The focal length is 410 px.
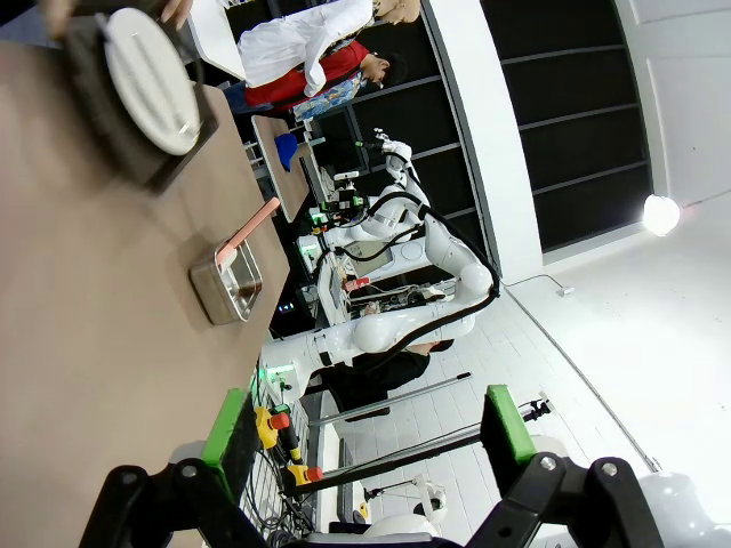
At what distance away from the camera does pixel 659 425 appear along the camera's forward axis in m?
2.358

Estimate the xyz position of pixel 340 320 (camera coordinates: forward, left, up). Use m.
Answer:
(2.629, 0.149, -0.253)

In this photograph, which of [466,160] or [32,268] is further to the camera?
[466,160]

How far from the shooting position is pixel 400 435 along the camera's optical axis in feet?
11.081

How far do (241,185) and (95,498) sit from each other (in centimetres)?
87.6

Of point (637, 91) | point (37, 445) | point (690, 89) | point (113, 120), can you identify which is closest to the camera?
point (37, 445)

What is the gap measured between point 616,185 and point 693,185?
1120 mm

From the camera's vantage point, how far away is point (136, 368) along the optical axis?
40.8cm

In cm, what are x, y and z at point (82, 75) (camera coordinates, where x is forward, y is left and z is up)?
(37.0, 33.4, 24.3)

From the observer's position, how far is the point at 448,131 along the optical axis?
14.750 feet

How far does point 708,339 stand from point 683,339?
256mm

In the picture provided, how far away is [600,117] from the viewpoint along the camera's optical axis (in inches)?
173.83

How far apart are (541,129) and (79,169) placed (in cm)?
503.7

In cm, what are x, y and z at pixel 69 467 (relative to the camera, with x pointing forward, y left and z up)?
(25.8, 24.5, -15.6)

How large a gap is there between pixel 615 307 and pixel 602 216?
5.683ft

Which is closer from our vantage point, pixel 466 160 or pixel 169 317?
pixel 169 317

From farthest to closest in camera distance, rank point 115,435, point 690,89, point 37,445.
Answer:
1. point 690,89
2. point 115,435
3. point 37,445

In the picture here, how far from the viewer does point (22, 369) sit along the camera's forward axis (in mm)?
246

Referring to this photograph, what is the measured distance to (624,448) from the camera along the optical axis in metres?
2.367

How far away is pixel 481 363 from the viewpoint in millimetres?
3882

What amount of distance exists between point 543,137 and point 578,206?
103.5cm

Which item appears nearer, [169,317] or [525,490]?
[525,490]

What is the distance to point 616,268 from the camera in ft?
14.160
